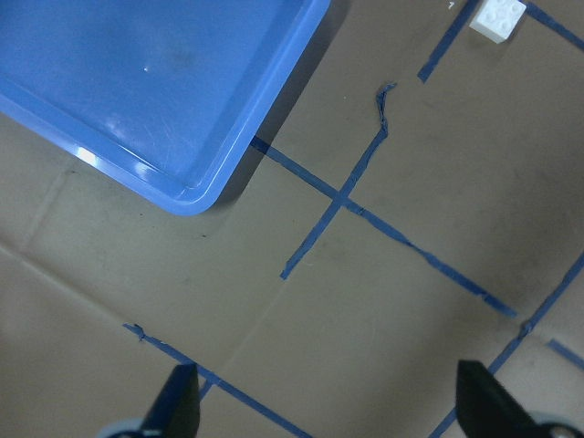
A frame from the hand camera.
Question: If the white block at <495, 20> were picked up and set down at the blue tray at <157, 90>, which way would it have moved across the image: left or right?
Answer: left

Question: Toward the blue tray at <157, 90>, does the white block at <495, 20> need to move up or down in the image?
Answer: down

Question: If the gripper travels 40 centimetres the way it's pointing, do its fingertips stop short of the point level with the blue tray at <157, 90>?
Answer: nope

